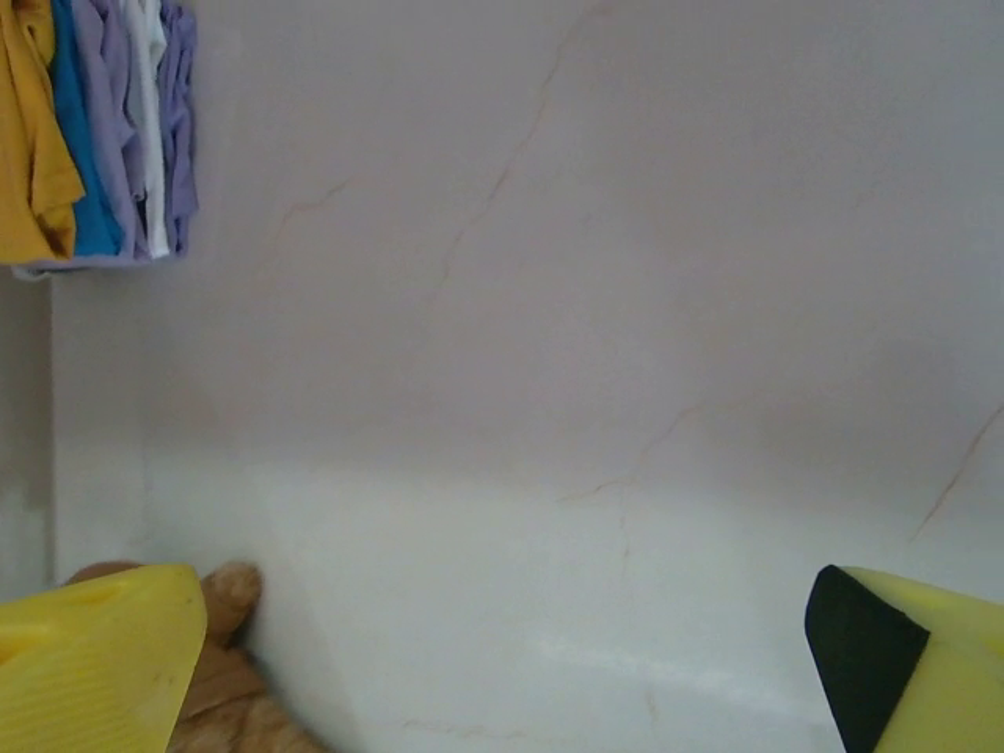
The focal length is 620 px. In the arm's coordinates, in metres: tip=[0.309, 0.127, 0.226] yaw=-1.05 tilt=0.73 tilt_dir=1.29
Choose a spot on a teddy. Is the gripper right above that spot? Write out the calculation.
Teddy: pixel (231, 714)
Going straight down, the gripper lands at: (758, 467)
Error right in the image ≈ -0.326 m
Error up in the image ≈ -0.185 m
Image right, in the arm's axes = (cos(yaw), sin(yaw)) = (cos(-1.05), sin(-1.05)) = (0.498, -0.867)
Image up, in the arm's axes = (-sin(yaw), cos(yaw)) = (0.867, 0.498)
Move = error right × image right + error up × image up = -0.326 × (0.498, -0.867) + (-0.185) × (0.867, 0.498) = (-0.323, 0.191) m
Target = tip + move = (0.309, 0.127) + (-0.323, 0.191) = (-0.014, 0.318) m
Length of the move = √((-0.323)² + 0.191²) = 0.375 m
Lined up (within 0.02 m)? 0.375 ≥ 0.02, so no
